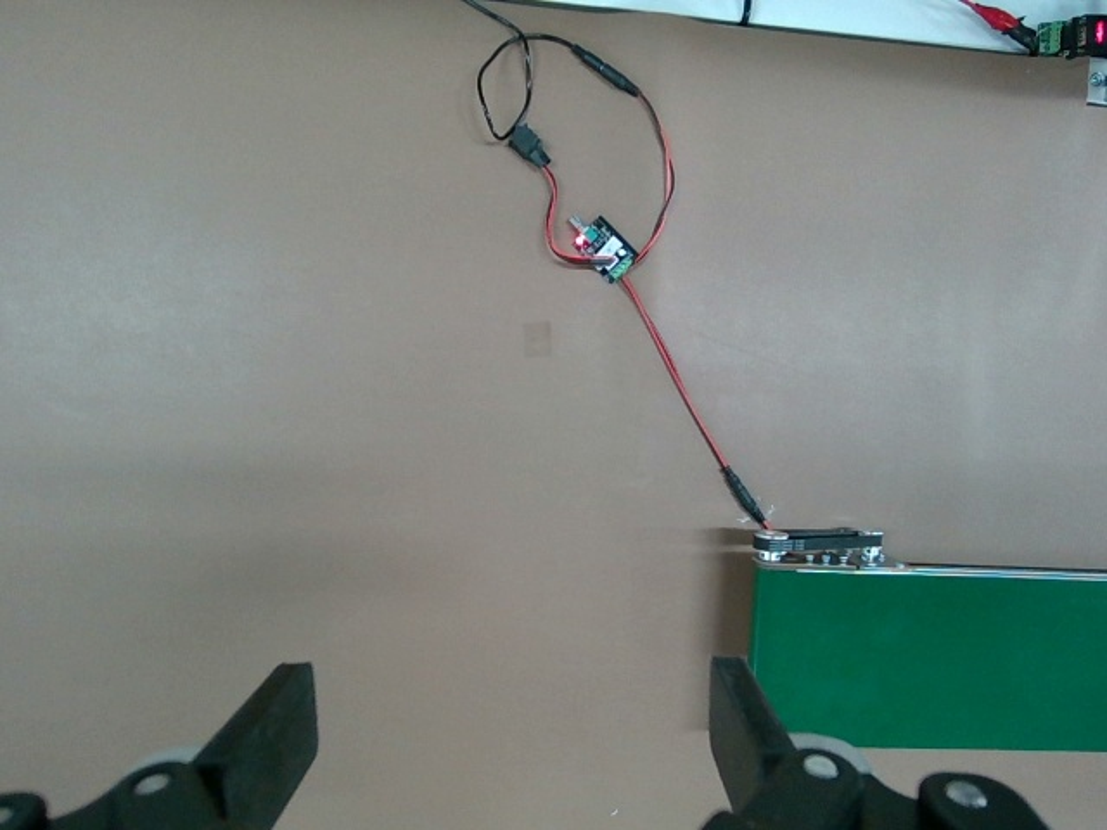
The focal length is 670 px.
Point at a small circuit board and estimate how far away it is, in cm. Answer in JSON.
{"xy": [597, 241], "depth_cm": 57.1}
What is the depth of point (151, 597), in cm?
57.3
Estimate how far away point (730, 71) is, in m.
0.577
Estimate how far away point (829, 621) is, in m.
0.544
